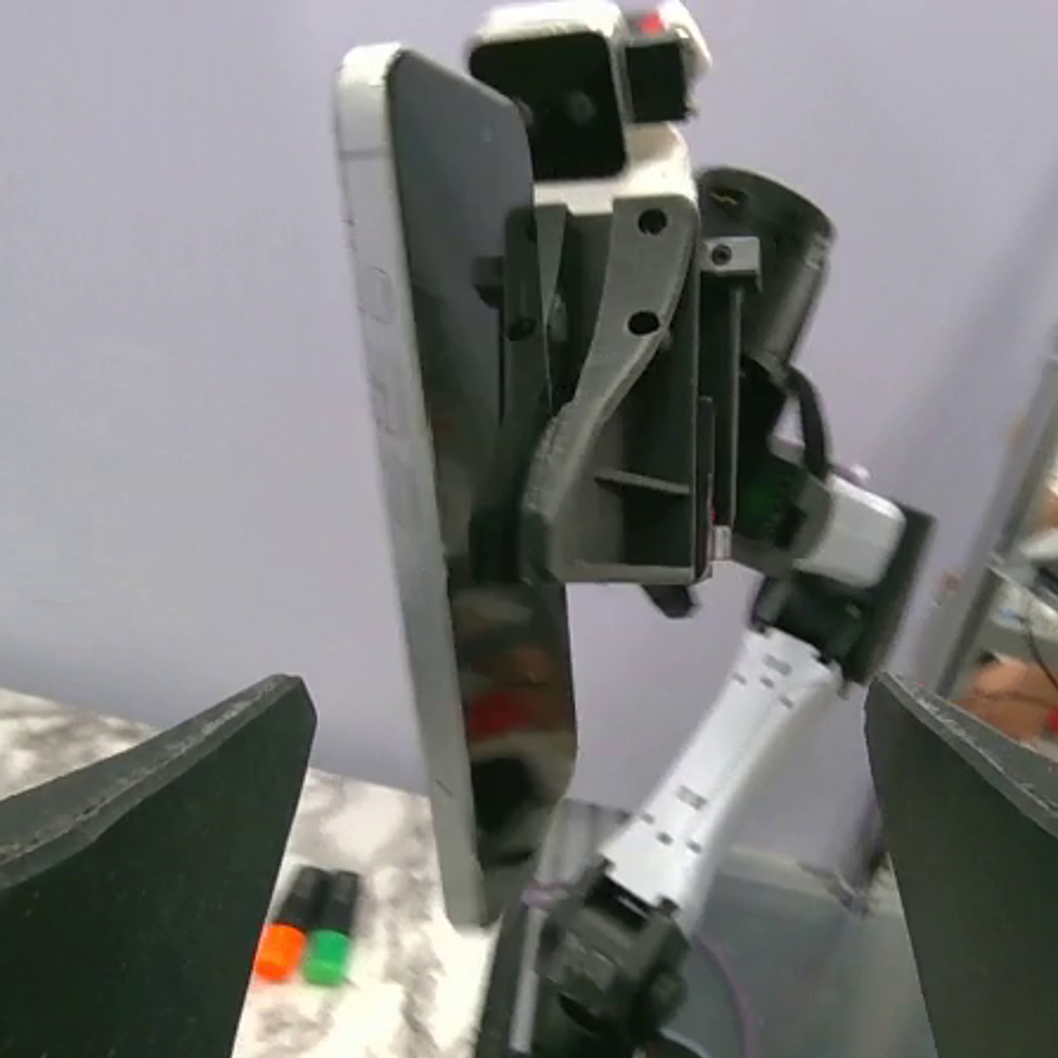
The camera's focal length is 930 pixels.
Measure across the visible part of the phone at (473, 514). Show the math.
Actual size ≈ 14.0 cm
Endpoints: (423, 58), (515, 891)
Apparent size = √((515 − 423)² + (891 − 58)²) = 838 px
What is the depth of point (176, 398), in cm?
75.7
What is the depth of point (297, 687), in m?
0.15
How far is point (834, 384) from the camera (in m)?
0.73
